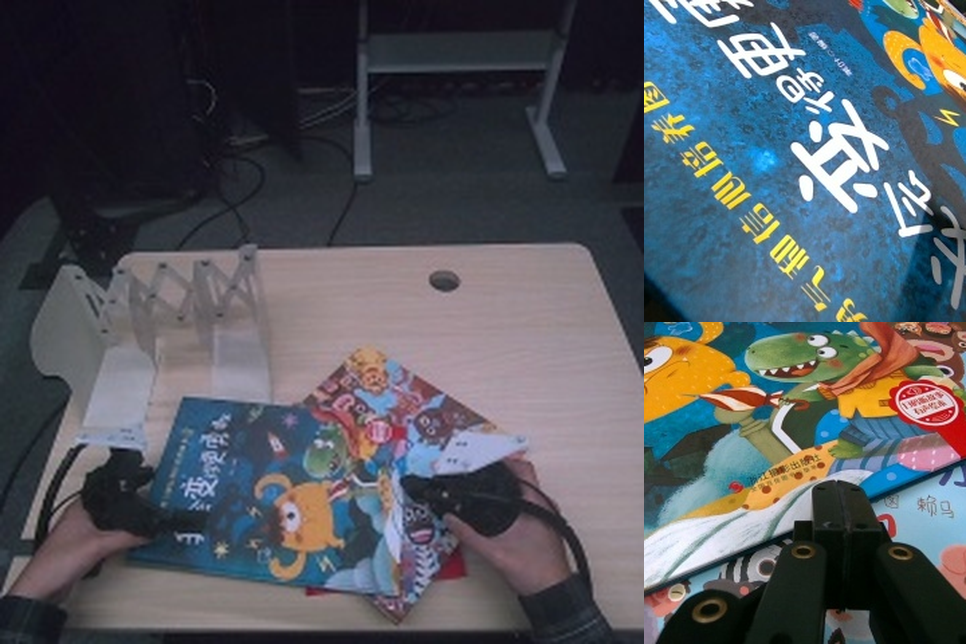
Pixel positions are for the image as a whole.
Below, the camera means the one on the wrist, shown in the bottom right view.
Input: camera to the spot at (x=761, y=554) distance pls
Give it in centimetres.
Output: Around 9.2 cm.
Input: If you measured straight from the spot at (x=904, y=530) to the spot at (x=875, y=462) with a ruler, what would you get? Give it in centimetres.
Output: Around 2.9 cm.
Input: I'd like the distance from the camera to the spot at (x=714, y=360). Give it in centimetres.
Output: Around 16.2 cm.
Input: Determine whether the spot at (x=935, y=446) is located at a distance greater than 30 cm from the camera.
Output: No.
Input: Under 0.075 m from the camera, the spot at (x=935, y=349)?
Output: No.
